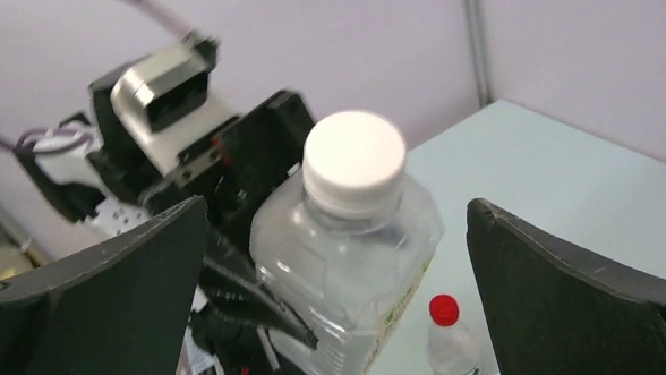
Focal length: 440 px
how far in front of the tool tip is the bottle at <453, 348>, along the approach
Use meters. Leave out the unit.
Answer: 0.059
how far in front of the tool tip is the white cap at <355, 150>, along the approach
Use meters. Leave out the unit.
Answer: 0.025
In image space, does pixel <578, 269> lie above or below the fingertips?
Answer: Below
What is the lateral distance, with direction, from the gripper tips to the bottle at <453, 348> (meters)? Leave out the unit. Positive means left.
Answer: -0.127
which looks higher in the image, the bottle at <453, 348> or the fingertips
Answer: The fingertips
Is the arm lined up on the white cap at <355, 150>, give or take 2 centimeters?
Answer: Yes
